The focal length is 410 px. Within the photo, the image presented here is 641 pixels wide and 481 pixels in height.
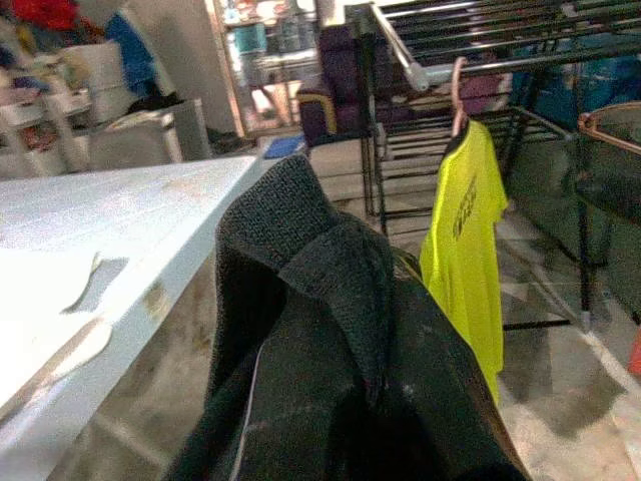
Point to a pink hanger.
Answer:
(457, 88)

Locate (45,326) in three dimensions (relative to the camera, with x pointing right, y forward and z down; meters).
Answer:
(-0.219, 0.317, 0.068)

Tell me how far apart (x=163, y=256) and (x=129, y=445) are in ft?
2.498

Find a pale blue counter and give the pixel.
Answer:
(130, 215)

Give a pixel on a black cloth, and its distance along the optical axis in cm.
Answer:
[321, 351], 6.0 cm

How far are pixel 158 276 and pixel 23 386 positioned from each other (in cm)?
14.3

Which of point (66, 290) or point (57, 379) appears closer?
point (57, 379)

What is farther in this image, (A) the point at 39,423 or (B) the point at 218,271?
(A) the point at 39,423

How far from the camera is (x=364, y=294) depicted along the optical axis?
6.3cm

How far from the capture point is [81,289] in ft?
1.232

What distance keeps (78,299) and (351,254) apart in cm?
37.2

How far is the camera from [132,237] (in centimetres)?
46.8

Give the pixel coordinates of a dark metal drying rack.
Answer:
[482,40]

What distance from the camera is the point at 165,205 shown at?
0.551 m

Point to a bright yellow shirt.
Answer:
[467,235]

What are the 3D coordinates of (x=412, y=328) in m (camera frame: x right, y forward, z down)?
(0.014, 0.065, 0.014)

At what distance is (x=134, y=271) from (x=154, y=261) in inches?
0.86

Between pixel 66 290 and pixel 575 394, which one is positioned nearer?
pixel 66 290

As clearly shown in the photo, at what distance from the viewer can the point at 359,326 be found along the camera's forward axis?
0.060m

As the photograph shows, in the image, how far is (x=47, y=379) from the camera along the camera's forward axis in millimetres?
270

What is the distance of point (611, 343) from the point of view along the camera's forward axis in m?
1.040

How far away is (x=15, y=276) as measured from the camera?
0.415 m
